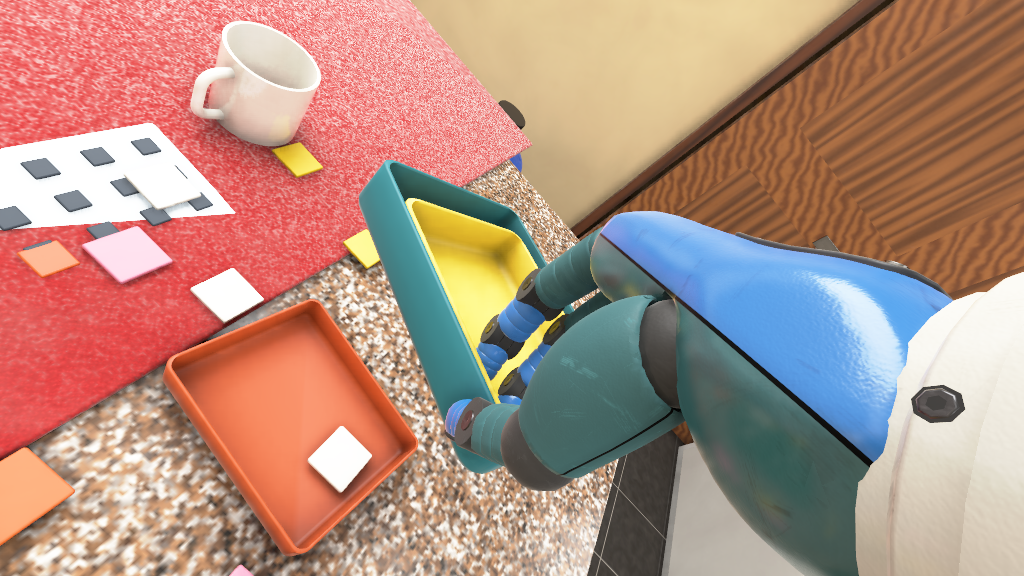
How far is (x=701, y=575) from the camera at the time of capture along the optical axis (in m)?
1.55

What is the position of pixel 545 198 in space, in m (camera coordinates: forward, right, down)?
(2.000, 0.157, -0.420)

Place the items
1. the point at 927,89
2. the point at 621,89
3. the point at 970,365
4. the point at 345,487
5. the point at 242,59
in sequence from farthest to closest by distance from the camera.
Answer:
the point at 621,89 → the point at 927,89 → the point at 242,59 → the point at 345,487 → the point at 970,365

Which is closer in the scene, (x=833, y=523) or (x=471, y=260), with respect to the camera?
(x=833, y=523)

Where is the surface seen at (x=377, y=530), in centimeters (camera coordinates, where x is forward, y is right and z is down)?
(40.6, -12.8, 23.1)

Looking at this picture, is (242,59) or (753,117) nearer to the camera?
(242,59)

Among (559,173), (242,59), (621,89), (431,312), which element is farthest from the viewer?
(559,173)

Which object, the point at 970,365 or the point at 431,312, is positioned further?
the point at 431,312

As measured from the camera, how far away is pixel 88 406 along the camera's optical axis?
0.32 meters

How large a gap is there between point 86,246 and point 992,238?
6.928 feet

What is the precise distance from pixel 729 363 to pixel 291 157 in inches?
23.32

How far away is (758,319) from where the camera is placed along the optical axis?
0.06m

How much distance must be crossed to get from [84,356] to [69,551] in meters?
0.14

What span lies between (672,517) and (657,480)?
157 mm

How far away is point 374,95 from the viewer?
71.3 centimetres

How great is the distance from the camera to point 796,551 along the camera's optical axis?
56mm

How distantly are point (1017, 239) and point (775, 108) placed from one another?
0.82 m

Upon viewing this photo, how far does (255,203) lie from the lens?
1.577 ft

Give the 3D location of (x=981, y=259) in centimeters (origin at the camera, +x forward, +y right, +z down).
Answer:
(137.5, 151.4, -9.2)

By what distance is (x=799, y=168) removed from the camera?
1.46 metres

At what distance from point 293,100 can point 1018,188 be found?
191.1 centimetres

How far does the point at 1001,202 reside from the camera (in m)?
1.29

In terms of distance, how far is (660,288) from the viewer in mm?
90
